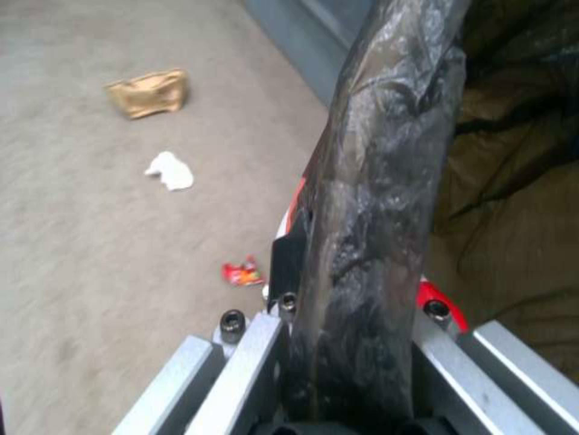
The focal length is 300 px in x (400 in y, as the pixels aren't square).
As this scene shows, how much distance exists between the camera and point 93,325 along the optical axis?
46.3 cm

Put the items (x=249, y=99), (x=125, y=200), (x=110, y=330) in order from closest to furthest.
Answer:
(x=110, y=330) → (x=125, y=200) → (x=249, y=99)

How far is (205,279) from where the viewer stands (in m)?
0.538

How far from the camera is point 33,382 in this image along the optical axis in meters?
0.410

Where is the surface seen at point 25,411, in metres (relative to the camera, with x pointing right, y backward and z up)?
(-0.353, -0.392, -0.188)

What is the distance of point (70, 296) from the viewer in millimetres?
479

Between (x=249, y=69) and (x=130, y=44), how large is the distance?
369mm

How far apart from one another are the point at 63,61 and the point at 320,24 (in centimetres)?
70.7

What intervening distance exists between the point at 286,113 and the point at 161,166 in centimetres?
36.8

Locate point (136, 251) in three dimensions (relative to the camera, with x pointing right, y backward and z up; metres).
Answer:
(-0.282, -0.543, -0.038)

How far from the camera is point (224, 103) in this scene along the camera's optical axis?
0.821m

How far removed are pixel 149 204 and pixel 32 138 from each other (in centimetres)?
30.3

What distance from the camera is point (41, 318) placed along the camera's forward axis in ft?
1.491

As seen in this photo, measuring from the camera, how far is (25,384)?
407mm

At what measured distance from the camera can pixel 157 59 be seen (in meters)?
0.877

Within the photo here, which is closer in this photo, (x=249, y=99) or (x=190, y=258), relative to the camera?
(x=190, y=258)

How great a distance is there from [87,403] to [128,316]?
0.345 ft

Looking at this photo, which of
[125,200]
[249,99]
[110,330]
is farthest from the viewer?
[249,99]

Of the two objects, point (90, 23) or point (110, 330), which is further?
point (90, 23)

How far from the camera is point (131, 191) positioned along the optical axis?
0.609 m

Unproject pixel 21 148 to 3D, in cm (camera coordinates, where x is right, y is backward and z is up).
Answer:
(-57.0, -62.0, 12.0)

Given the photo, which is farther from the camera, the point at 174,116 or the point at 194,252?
the point at 174,116

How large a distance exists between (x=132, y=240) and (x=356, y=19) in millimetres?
578
